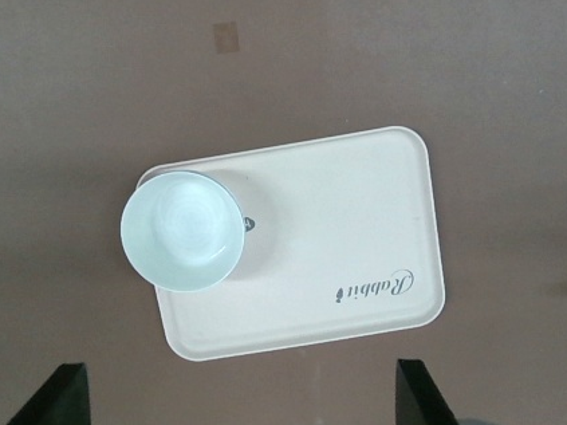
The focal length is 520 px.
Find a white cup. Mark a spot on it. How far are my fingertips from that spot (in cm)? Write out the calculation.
Where the fingertips would meet: pixel (245, 371), depth ≈ 16.4 cm
White cup: pixel (182, 219), depth ≈ 53.4 cm
Forward = object depth − fingertip depth = 53.4 − 16.4 = 37.0 cm
Right of the fingertips ≈ -8.7 cm
Down from the fingertips ≈ -1.7 cm
Total distance = √(forward² + right² + down²) = √(37.0² + (-8.7)² + (-1.7)²) = 38.0 cm
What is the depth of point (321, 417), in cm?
58.9
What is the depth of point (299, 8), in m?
0.518
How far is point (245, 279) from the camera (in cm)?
56.1
